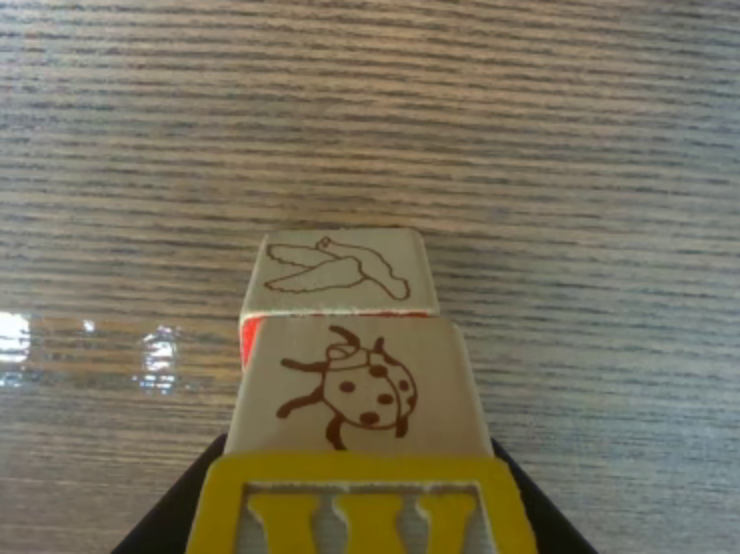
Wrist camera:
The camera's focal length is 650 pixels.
### Determine whether the base cube at pixel (333, 271) is down or up from the ladybird cube at pixel (363, 395) in the image.
A: up
B: down
A

### fingertips short of the base cube at pixel (333, 271) after moving the gripper 1.5 inches forward?
A: Yes
B: No
B

